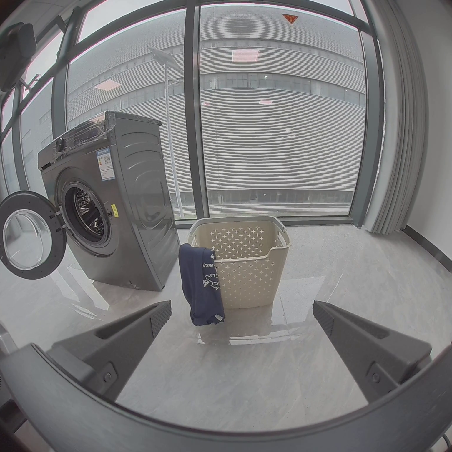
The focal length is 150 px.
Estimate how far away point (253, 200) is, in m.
1.327
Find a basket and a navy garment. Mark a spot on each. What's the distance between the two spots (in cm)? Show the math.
Basket: pixel (250, 247), depth ≈ 76.6 cm
Navy garment: pixel (199, 277), depth ≈ 46.4 cm
Offset in the image plane ≈ 19.3 cm
Depth offset = 76.6 − 46.4 = 30.2 cm
Straight-line distance = √(offset in the image plane² + depth offset²) = √(19.3² + 30.2²) = 35.8 cm
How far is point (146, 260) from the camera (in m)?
0.612
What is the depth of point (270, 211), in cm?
137.5
